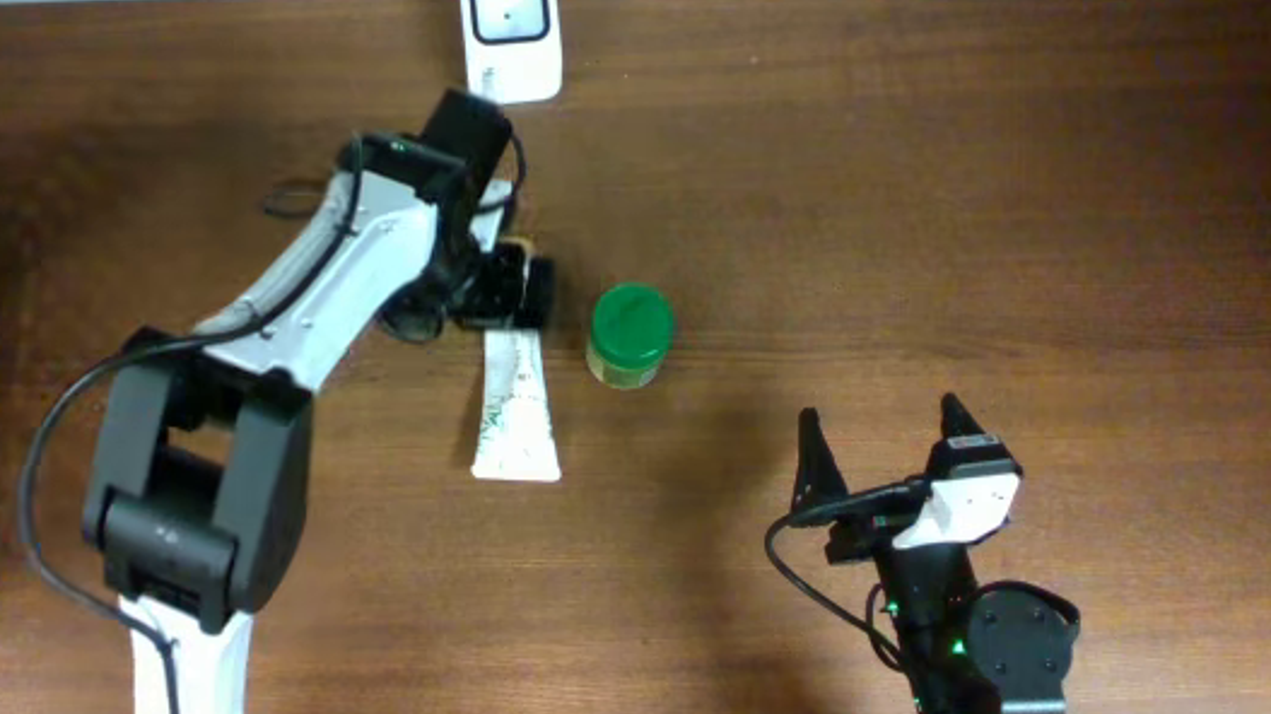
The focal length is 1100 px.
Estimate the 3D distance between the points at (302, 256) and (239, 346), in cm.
7.3
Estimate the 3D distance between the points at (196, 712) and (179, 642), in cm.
6.0
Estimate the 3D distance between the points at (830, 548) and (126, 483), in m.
0.461
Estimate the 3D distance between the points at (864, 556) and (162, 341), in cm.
48.3
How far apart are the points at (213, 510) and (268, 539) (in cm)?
3.1
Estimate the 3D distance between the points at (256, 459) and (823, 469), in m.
0.388
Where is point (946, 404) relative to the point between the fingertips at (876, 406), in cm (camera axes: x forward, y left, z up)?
-0.3, -4.8, 0.2
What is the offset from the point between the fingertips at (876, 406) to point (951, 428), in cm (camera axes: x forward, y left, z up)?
0.0, -5.2, -1.5
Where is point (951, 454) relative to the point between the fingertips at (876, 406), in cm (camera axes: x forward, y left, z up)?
-0.1, -5.2, -3.4
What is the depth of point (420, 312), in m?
0.826
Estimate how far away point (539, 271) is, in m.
0.845
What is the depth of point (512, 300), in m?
0.812
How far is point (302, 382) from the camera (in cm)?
52.0
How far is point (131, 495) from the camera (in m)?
0.516
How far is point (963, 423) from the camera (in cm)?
74.8
